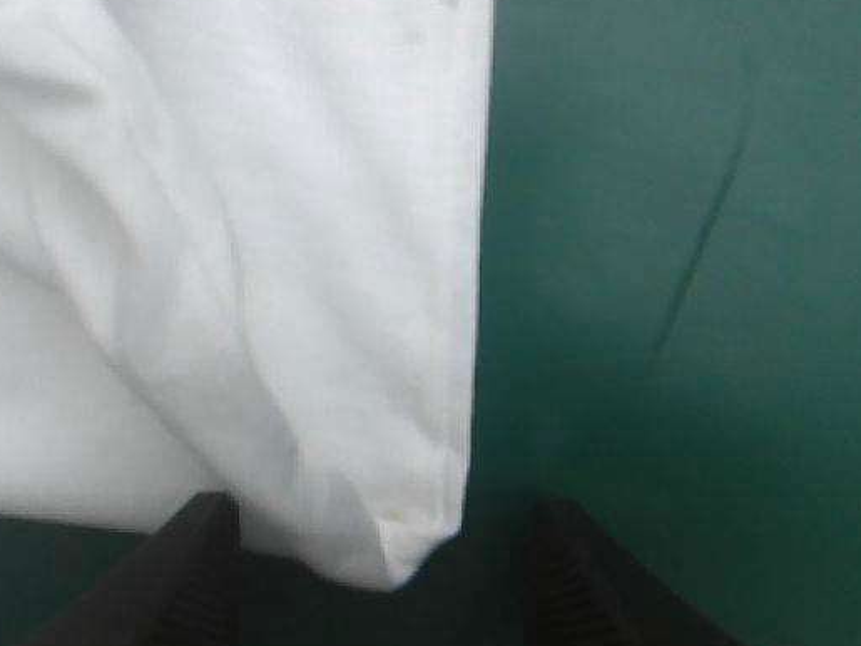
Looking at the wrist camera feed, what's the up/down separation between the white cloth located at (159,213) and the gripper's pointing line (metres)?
up 0.049 m
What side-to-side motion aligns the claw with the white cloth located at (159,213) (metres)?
left 0.031 m
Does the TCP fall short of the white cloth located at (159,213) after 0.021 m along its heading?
no
